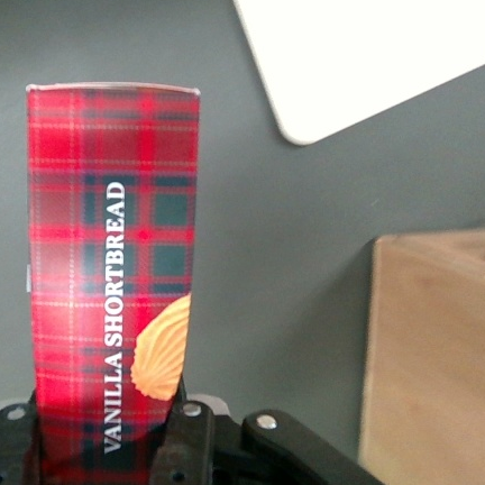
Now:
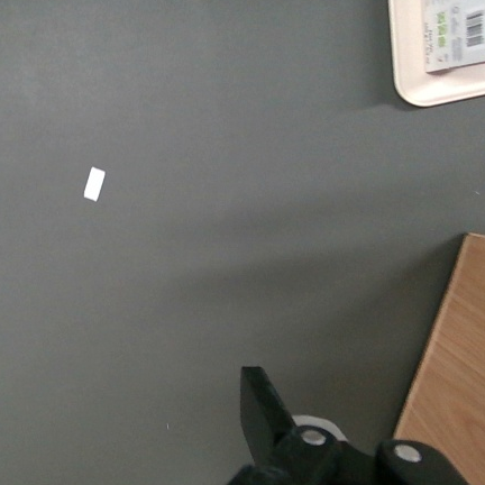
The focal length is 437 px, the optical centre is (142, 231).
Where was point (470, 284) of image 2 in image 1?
[389, 285]
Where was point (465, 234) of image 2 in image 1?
[374, 240]
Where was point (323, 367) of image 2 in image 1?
[288, 383]
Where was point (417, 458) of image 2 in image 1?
on the gripper
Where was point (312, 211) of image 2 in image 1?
[242, 251]
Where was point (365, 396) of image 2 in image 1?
[331, 398]
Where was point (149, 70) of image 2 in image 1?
hidden
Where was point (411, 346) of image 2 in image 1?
[358, 344]
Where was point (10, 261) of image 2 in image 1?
out of view
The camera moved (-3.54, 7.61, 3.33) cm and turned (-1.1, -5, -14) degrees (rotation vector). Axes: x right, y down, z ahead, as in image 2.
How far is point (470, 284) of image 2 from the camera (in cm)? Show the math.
Match in image 1: (389, 285)
Lens distortion: small
Corrected for the turn = (389, 285) rotated by (1.1, 5, 14) degrees = (420, 345)
Shift in y = 345 - 284 = 61 px
Pixels from centre = 345 - 231 = 114 px
Depth = (focal length * move down - pixels from centre * move ahead) / shift = (437 * 7.61 - 114 * 3.33) / 61 = (3325.57 - 379.62) / 61 = 2945.95 / 61 = 48.3 cm
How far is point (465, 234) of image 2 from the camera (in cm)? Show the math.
Match in image 1: (374, 240)
Lens distortion: small
Corrected for the turn = (374, 240) rotated by (1.1, 5, 14) degrees = (416, 295)
Shift in y = 295 - 234 = 61 px
Pixels from centre = 295 - 231 = 64 px
Depth = (focal length * move down - pixels from centre * move ahead) / shift = (437 * 7.61 - 64 * 3.33) / 61 = (3325.57 - 213.12) / 61 = 3112.45 / 61 = 51.0 cm
